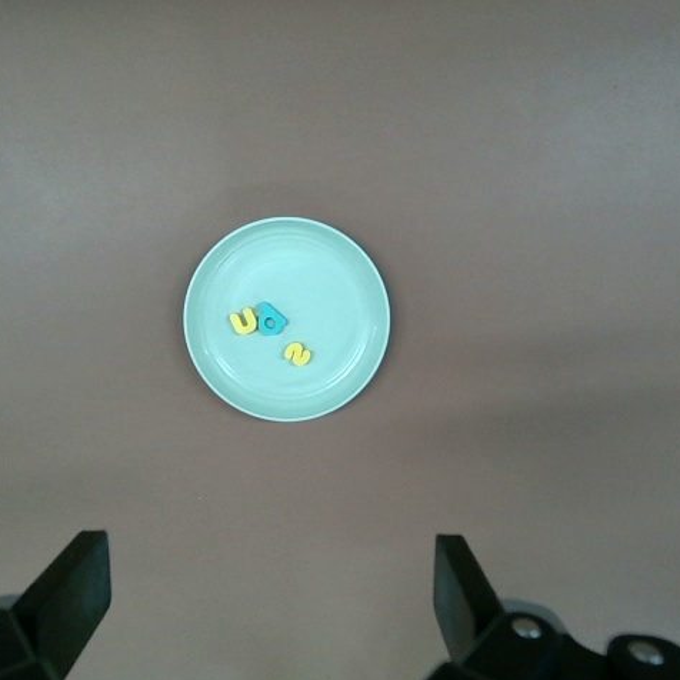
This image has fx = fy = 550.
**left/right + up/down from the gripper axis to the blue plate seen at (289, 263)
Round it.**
left: 0.01 m and up: 0.09 m

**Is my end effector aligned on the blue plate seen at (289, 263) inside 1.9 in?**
no

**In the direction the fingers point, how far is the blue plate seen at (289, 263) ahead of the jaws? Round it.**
0.39 m

